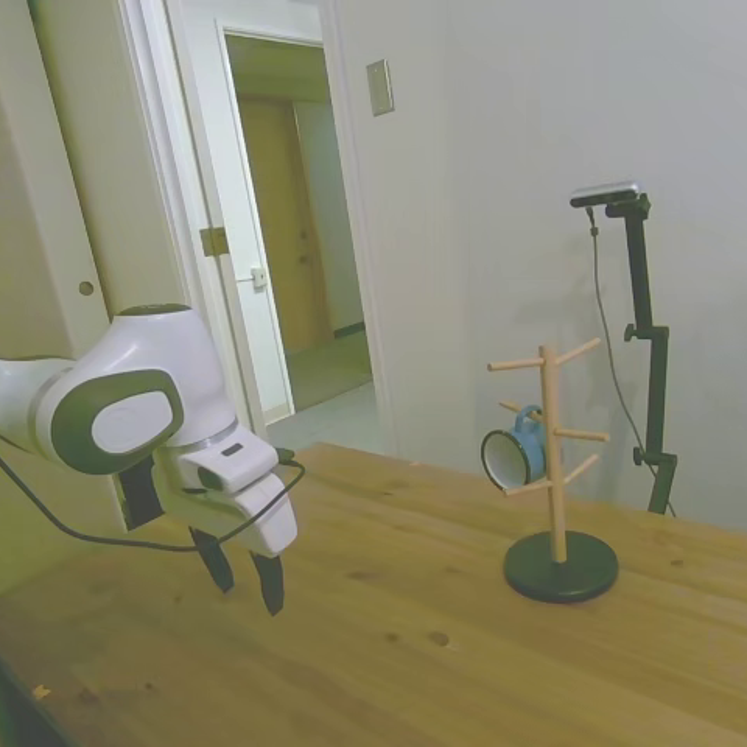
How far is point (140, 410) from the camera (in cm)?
53.0
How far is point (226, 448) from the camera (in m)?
0.609
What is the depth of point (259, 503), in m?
0.590
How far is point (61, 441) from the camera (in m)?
0.501
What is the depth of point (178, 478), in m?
0.610
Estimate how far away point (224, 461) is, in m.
0.593
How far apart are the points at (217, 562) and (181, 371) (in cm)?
26.4
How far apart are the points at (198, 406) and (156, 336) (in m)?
0.078
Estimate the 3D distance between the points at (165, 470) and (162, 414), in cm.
9.6
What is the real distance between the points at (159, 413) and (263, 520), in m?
0.142
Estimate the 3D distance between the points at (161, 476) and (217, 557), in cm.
11.6
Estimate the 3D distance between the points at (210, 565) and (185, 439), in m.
0.201
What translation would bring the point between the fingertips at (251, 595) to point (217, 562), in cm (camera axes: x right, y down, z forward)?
-4.2, -3.5, 0.8
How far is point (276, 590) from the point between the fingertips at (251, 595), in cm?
5.6
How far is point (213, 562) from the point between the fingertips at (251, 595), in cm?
5.8
